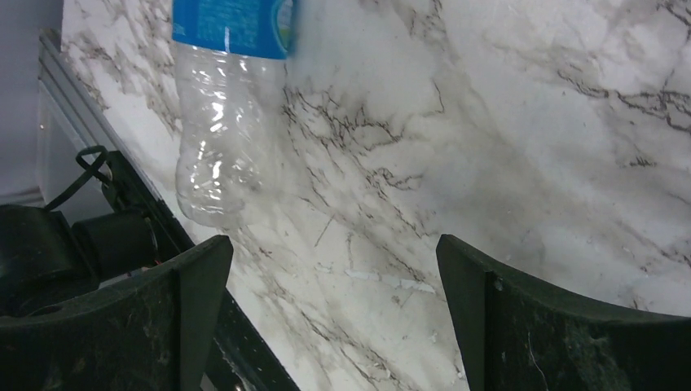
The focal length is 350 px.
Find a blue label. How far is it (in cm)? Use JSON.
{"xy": [243, 28], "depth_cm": 17.5}
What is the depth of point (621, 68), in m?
0.133
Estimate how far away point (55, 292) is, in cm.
27.8
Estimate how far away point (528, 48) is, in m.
0.149
